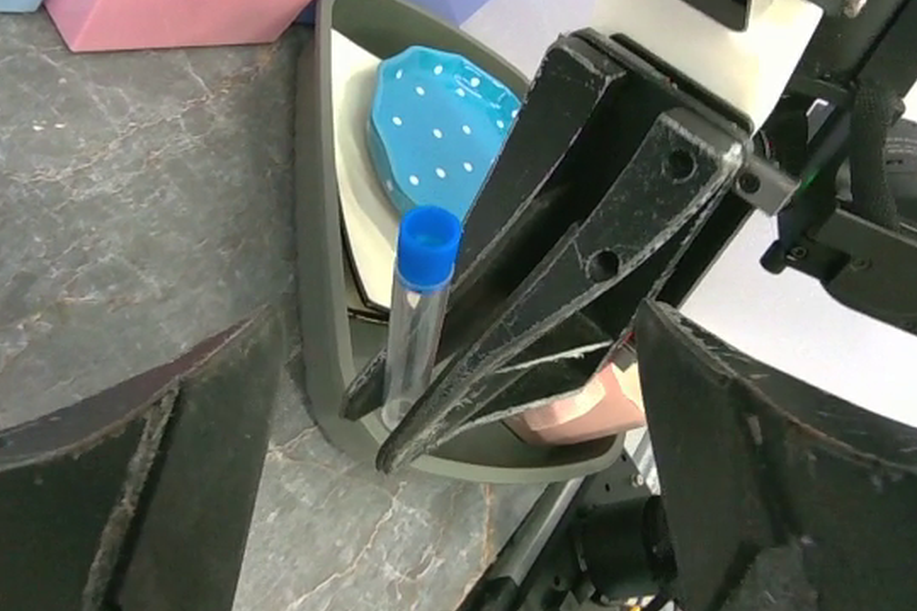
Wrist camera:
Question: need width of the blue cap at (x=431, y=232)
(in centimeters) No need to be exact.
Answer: 1 cm

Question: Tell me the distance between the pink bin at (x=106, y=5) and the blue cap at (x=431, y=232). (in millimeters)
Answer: 295 mm

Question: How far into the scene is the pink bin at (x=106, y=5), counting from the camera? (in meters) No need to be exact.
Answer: 0.34 m

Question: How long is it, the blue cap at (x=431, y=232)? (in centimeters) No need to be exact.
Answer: 2 cm

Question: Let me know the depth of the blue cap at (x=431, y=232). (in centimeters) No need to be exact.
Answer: 13 cm

